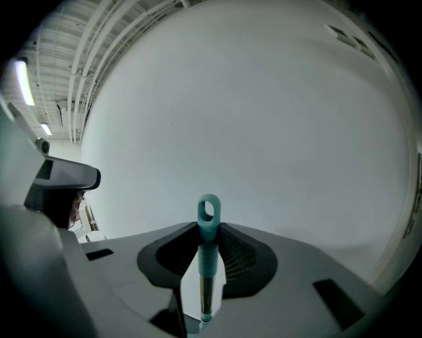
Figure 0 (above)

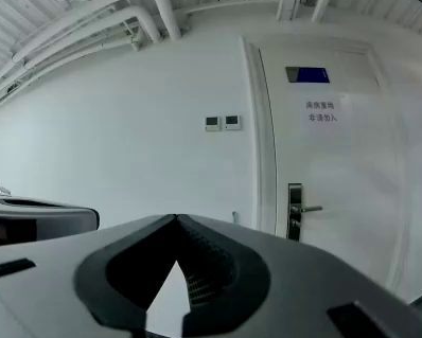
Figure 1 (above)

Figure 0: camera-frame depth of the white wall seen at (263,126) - 13.7 centimetres.
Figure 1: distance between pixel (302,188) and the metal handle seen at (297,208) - 11.0 centimetres.
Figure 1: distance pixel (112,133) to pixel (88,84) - 63.5 centimetres.
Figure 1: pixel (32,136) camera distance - 106.6 centimetres.
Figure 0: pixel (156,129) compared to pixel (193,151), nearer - Pixel (193,151).
